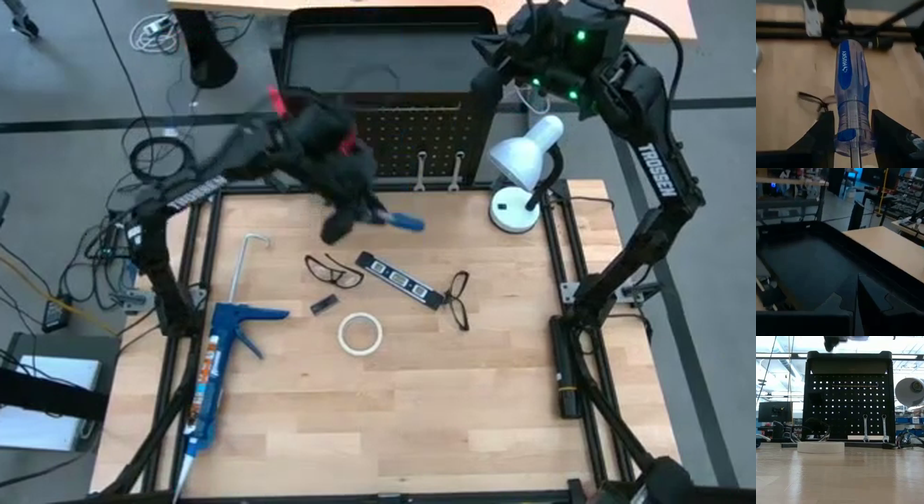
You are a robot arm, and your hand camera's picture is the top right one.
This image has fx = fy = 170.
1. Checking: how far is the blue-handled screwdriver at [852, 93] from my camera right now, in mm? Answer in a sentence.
The range from the camera to the blue-handled screwdriver at [852, 93] is 106 mm.
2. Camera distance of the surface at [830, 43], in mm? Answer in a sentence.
The surface at [830, 43] is at a depth of 612 mm.
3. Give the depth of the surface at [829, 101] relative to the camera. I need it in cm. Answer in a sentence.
The camera is separated from the surface at [829, 101] by 50 cm.
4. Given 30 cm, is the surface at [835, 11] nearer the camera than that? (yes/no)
No
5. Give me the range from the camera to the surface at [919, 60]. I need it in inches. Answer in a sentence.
The surface at [919, 60] lies at roughly 26 in from the camera.
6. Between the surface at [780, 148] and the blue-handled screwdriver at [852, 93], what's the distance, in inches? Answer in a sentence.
Between the surface at [780, 148] and the blue-handled screwdriver at [852, 93], the distance is 15 in.
